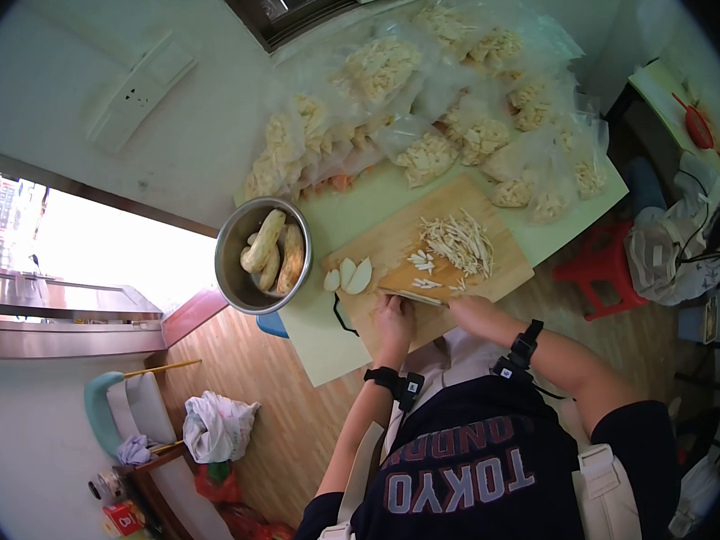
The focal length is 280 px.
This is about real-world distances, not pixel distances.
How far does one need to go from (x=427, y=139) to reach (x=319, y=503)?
2.217 ft

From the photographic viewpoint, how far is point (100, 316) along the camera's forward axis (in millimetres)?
1517

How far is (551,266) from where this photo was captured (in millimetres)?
1024

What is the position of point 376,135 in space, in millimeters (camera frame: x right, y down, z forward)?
(34, -266, 513)

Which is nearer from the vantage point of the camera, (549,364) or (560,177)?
(549,364)

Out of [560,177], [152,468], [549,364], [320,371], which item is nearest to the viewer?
[549,364]

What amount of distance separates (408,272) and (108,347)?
89.06 inches

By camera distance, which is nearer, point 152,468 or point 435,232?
point 435,232

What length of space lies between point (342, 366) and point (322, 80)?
0.626 metres

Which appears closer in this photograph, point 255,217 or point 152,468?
point 255,217

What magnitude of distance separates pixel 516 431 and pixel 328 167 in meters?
0.574

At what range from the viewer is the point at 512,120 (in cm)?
53.5

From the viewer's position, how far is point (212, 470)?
4.263ft

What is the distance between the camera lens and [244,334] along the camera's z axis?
4.775ft

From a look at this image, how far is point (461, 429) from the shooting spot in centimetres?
25.5

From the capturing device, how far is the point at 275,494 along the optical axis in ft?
4.268

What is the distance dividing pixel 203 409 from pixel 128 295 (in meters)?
1.391

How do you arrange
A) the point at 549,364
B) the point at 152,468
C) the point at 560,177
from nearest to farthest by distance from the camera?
the point at 549,364
the point at 560,177
the point at 152,468

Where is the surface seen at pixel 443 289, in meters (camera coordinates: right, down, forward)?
(0.169, 0.040, 0.558)

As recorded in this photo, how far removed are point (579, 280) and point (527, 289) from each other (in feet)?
0.821

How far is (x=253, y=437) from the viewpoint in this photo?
137.7cm

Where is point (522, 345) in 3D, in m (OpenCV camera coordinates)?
(0.242, 0.110, 0.360)

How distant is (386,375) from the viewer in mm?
461
